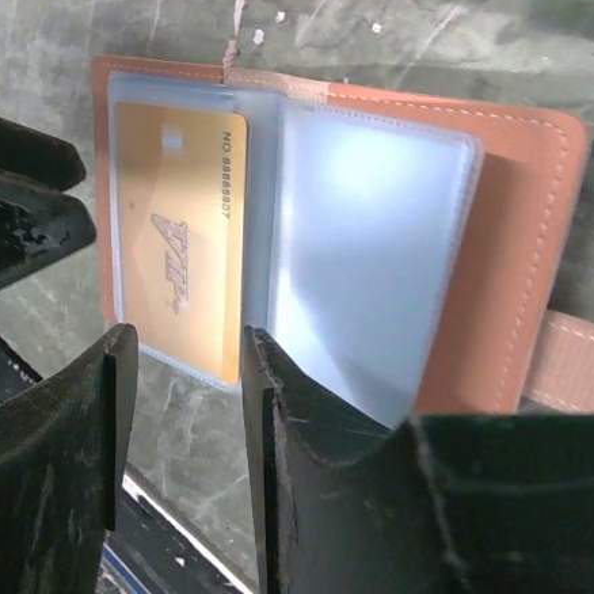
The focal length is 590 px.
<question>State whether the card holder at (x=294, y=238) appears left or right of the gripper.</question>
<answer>Right.</answer>
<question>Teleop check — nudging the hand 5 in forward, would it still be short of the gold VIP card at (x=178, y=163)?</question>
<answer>No.</answer>
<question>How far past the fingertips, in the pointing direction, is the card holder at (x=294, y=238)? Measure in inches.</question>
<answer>Roughly 1.0 in.</answer>
